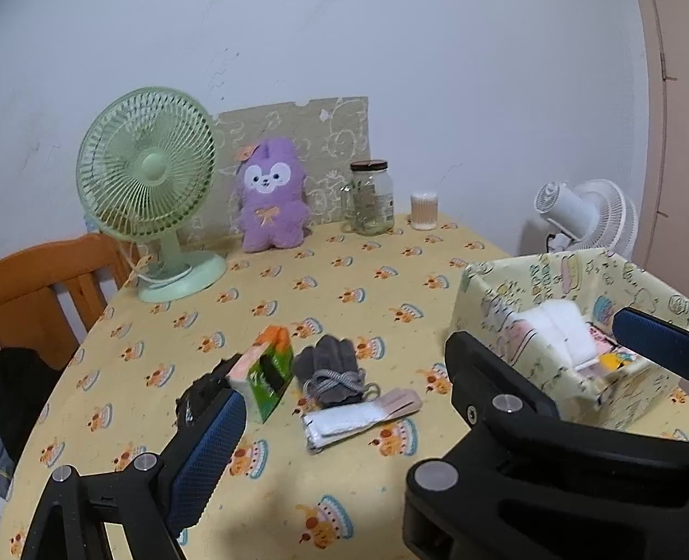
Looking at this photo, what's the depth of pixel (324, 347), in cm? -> 27.3 centimeters
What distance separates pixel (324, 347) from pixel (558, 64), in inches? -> 38.5 inches
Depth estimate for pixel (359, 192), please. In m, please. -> 0.619 meters
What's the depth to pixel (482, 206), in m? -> 0.802 meters
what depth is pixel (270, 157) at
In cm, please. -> 61.5 centimeters
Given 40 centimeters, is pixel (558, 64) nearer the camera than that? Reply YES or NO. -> NO
